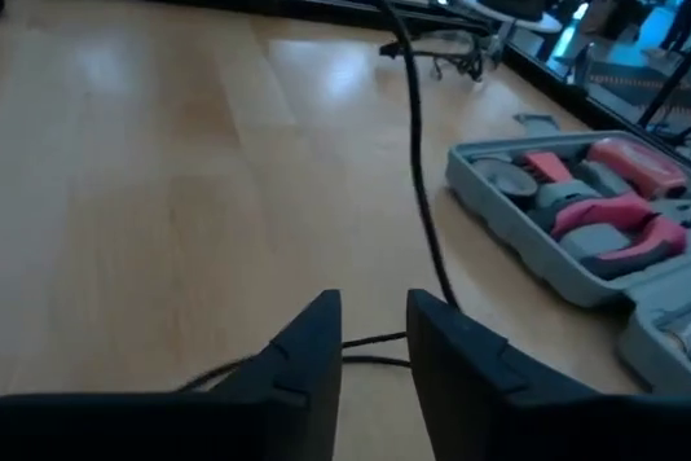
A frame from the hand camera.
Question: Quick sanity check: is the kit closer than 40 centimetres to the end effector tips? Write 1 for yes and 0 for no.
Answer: 1

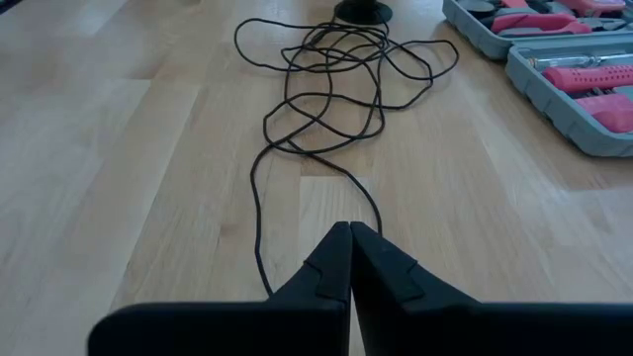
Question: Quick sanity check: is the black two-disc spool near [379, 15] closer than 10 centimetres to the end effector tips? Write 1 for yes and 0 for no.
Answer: 0

